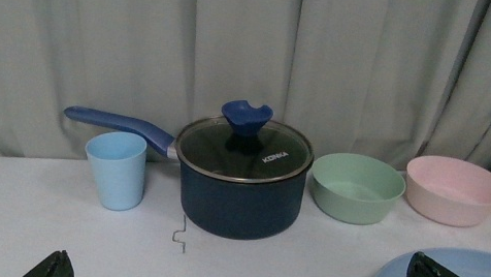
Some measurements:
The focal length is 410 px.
Question: Per the end effector's camera, does it need to go up or down to point at the plate at (484, 273)?
Answer: down

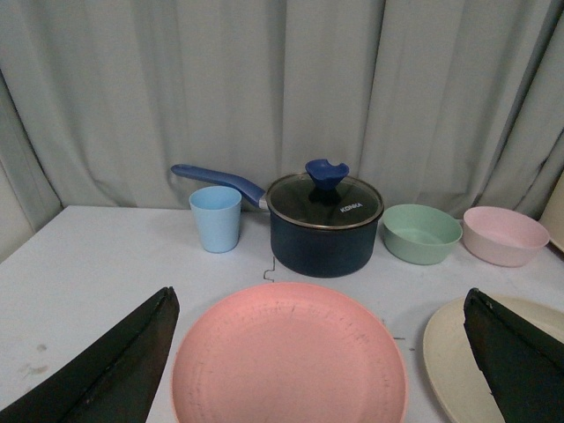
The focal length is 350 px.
Question: Per the end effector's camera, does it need to go up or down to point at the pink plate at (283, 352)?
Answer: down

